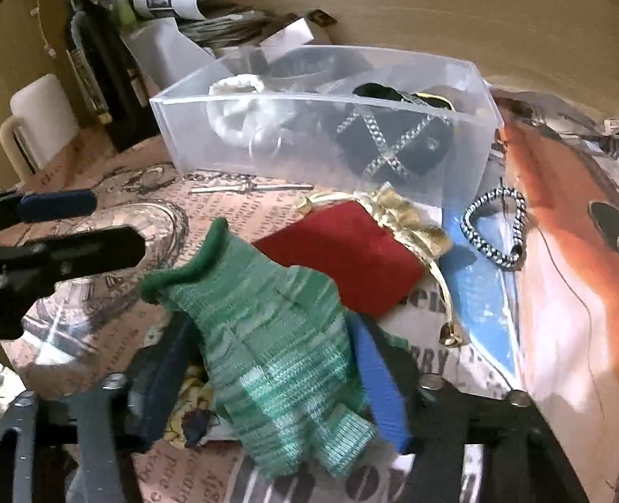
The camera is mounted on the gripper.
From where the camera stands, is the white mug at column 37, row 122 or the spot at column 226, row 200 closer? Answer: the spot at column 226, row 200
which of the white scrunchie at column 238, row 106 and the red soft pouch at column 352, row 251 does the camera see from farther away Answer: the white scrunchie
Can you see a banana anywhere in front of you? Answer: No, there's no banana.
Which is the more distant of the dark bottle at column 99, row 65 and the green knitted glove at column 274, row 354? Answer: the dark bottle
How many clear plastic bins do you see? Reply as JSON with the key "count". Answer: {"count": 1}
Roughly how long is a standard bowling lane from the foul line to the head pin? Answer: About 18 metres (60 feet).
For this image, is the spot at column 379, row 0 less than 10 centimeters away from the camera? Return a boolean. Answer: false
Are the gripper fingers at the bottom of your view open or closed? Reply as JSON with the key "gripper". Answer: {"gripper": "open"}
